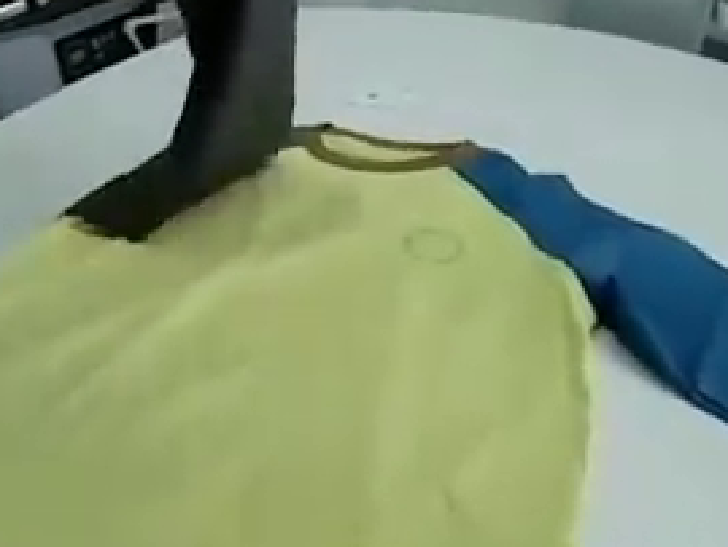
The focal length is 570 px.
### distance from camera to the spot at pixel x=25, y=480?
7.3 inches.

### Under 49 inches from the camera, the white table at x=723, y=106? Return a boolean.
True

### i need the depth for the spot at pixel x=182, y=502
7.3 inches.

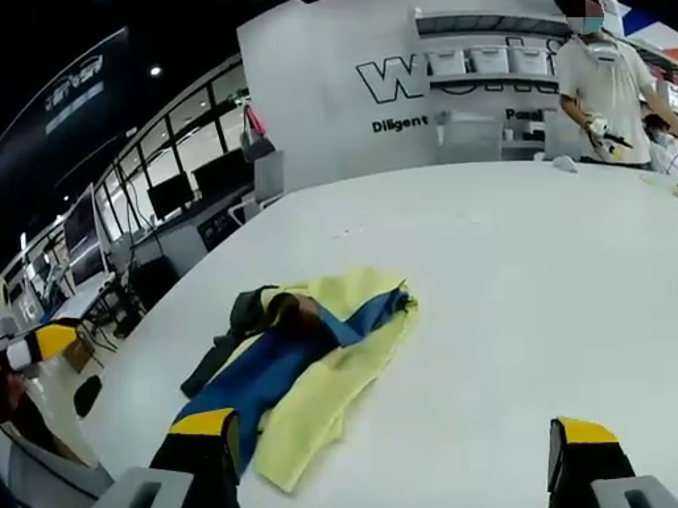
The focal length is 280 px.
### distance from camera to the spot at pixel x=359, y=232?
22.2 inches.

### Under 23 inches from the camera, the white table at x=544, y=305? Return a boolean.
True

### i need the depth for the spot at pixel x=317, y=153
107.7 inches.

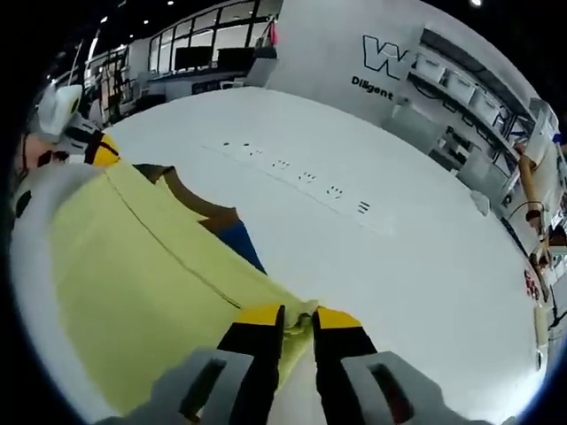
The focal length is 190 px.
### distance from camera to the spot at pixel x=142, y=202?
5.8 inches.

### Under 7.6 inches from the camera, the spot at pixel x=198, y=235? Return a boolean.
True

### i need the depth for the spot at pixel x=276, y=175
9.2 inches.

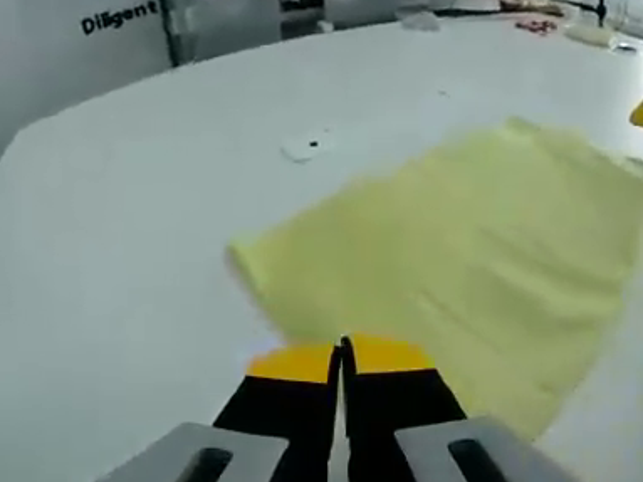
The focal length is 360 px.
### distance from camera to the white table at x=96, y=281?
9.4 inches.

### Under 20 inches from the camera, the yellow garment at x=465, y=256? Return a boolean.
True

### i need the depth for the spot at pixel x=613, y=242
8.3 inches.

